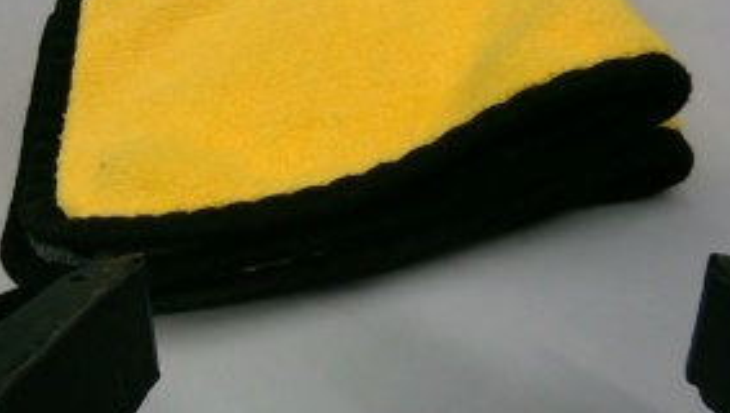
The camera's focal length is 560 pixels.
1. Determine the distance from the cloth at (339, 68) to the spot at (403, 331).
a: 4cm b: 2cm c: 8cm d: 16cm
c
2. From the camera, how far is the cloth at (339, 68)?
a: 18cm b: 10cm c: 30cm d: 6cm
a
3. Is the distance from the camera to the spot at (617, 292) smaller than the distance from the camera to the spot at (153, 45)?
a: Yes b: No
a
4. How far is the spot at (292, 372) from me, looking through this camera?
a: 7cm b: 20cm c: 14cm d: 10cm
c
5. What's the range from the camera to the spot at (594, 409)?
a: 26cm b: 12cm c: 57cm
b
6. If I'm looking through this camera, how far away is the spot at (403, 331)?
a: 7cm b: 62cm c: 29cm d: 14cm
d
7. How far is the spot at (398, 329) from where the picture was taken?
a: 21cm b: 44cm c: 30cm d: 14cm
d
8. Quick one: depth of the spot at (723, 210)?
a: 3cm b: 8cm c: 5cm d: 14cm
d
